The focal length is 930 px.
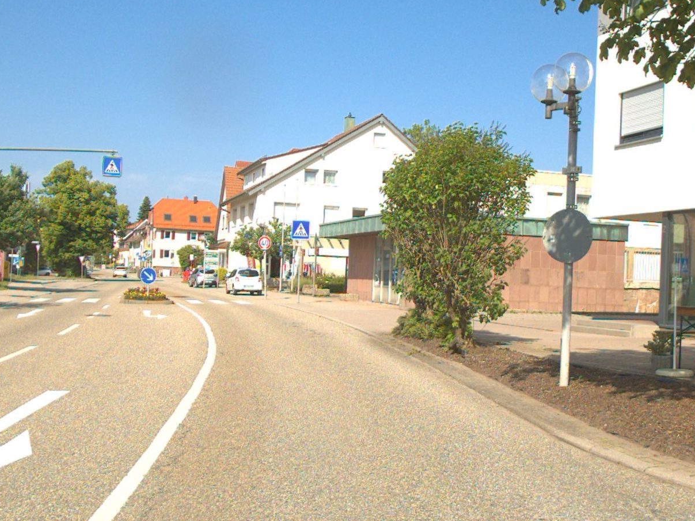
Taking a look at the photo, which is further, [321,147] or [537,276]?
[321,147]

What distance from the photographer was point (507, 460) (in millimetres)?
7387

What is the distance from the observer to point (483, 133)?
15.3 meters

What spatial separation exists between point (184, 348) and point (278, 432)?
341 inches

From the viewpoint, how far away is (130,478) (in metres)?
6.52

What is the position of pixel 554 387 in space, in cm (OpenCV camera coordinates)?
(240, 140, 1071)

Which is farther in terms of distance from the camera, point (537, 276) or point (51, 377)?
point (537, 276)

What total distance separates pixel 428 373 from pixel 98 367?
469 centimetres

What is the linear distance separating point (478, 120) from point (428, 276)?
3573 mm

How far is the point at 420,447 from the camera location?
785cm

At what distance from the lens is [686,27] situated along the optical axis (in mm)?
8088

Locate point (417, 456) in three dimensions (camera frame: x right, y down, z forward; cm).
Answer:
(56, 149, 743)

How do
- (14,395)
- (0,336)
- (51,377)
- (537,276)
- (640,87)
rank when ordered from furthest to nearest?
(537,276), (640,87), (0,336), (51,377), (14,395)

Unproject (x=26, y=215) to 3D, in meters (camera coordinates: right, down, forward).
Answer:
(-16.71, -2.25, 48.90)

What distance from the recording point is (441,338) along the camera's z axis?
57.6 feet

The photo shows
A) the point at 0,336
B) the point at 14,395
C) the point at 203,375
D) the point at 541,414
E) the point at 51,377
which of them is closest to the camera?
the point at 541,414

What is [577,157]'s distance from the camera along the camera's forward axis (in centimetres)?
1075

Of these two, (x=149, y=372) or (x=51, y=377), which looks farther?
(x=149, y=372)

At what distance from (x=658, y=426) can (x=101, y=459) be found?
4.74 meters

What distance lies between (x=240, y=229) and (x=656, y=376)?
64.9 m

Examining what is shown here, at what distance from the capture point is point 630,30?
8.28 metres

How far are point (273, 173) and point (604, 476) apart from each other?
63647 mm

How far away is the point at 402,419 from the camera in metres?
9.19
